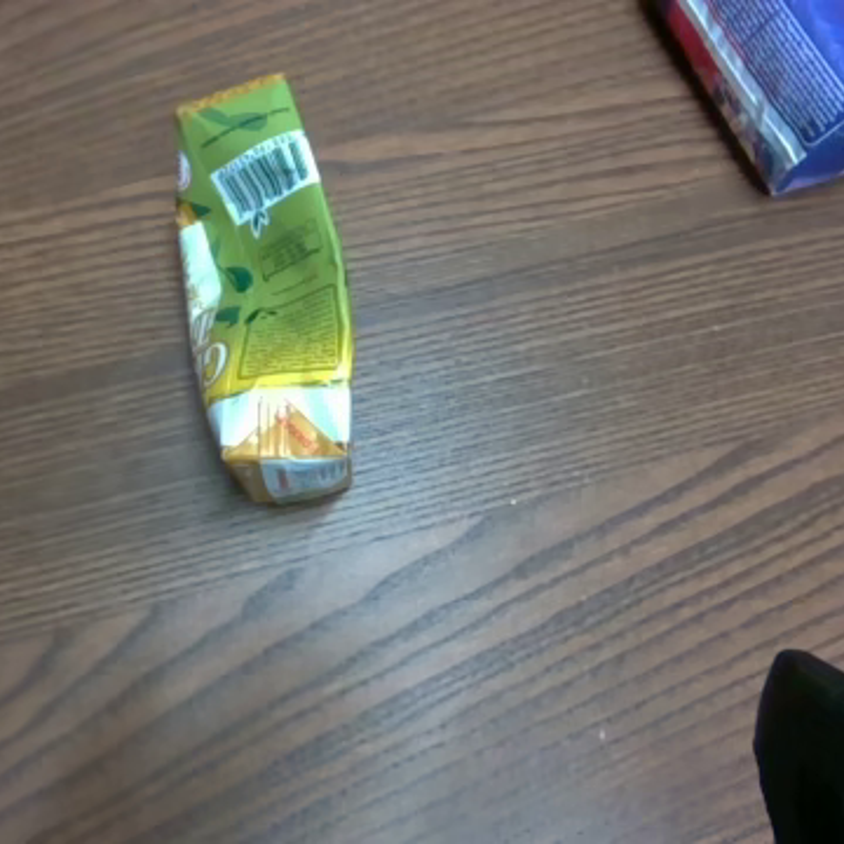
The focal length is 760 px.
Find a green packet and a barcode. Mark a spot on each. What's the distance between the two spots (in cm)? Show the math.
Green packet: at (261, 254), depth ≈ 24.0 cm
Barcode: at (273, 172), depth ≈ 24.0 cm
Gap in the image plane ≈ 2.6 cm
Depth gap = 24.0 - 24.0 = 0.0 cm
Distance = √(gap in the image plane² + depth gap²) = √(2.6² + 0.0²) = 2.6 cm
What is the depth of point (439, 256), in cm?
30.3
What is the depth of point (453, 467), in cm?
27.9
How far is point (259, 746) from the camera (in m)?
0.249
